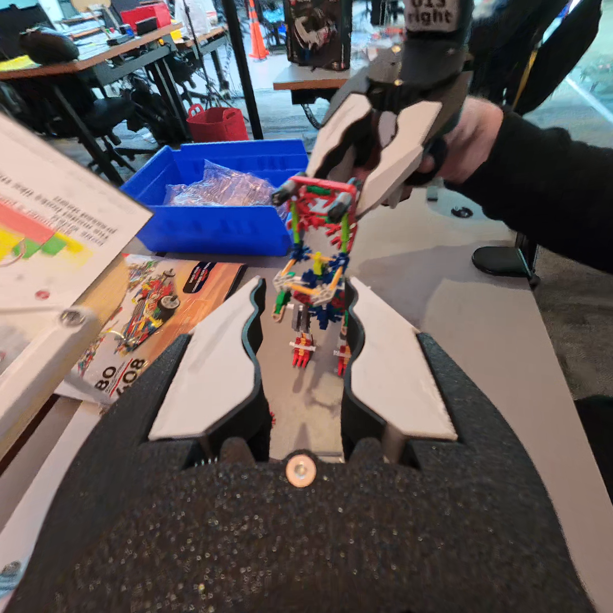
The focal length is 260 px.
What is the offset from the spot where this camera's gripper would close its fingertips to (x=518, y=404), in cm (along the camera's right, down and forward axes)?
(21.9, 11.6, 11.4)

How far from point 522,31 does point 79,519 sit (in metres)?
2.019

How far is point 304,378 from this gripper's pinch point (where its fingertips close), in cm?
18.5

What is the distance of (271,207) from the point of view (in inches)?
13.62

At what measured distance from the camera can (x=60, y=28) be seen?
15.489 ft

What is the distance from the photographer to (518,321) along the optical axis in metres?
0.319

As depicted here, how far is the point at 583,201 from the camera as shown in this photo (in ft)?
0.863

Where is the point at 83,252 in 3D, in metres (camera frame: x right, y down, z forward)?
(-0.167, -0.041, 0.193)

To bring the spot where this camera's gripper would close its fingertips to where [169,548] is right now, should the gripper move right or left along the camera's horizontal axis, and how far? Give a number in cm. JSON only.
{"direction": "left", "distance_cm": 2.2}

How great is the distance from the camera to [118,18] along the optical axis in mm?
2397

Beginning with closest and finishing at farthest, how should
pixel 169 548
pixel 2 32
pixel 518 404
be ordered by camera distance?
pixel 169 548
pixel 518 404
pixel 2 32

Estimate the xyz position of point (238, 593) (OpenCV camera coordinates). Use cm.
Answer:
(-1.0, 4.2, 3.8)

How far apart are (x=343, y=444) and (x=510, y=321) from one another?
0.836 ft

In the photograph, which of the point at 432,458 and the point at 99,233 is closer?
the point at 432,458

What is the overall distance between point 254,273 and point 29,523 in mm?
360

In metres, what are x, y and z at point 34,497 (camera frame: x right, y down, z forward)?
(-0.272, 0.191, 0.258)

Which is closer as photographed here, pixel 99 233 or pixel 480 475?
pixel 480 475

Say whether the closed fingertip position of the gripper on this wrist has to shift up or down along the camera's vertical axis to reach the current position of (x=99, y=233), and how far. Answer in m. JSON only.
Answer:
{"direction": "up", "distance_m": 0.042}

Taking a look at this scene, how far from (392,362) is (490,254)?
401 mm

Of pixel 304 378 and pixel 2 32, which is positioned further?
pixel 2 32

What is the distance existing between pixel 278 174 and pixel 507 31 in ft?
5.109

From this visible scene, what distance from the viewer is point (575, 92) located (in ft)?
7.857

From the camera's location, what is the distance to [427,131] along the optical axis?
0.175 m

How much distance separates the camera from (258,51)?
4359 mm

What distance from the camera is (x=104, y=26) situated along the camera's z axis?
1.705 m

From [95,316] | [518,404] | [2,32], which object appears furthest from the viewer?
[2,32]

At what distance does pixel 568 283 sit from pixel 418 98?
4.903ft
